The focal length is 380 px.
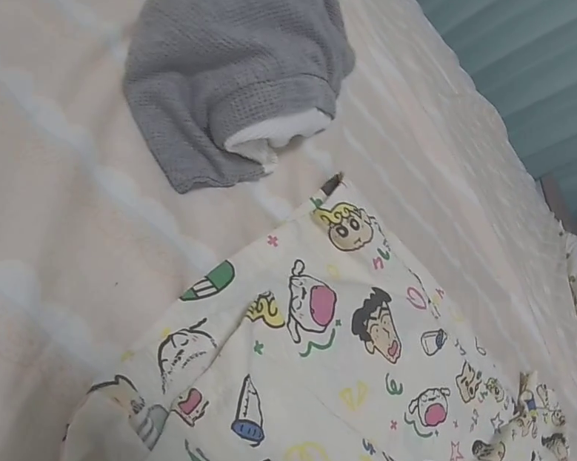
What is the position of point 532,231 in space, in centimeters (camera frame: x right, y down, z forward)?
(58.1, -2.9, 83.4)

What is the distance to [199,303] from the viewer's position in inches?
7.80

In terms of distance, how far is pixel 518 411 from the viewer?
382 mm

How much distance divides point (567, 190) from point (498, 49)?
2.291 ft

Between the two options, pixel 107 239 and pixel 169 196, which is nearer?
pixel 107 239

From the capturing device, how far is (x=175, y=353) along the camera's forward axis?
0.174 meters

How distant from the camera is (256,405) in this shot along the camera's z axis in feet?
0.584

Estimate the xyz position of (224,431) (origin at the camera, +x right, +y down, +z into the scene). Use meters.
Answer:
(-0.033, 0.090, 0.162)

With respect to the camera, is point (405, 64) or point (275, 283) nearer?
point (275, 283)

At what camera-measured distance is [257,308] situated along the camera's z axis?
201 millimetres

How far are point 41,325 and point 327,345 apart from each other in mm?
159

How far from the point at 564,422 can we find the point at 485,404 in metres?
0.261

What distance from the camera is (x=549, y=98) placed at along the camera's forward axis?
1277 millimetres

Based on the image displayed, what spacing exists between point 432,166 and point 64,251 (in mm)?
460

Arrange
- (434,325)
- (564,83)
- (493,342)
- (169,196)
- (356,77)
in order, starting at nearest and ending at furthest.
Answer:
(169,196) < (434,325) < (493,342) < (356,77) < (564,83)

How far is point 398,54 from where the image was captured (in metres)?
0.660

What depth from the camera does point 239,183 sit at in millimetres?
270

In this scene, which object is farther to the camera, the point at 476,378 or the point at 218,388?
the point at 476,378

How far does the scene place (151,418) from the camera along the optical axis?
136mm

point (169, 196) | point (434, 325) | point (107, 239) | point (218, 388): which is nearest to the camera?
point (218, 388)

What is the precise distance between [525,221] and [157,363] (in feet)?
2.943

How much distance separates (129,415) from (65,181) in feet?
0.403

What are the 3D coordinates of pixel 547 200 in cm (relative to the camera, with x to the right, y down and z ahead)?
(104.6, -18.7, 141.9)
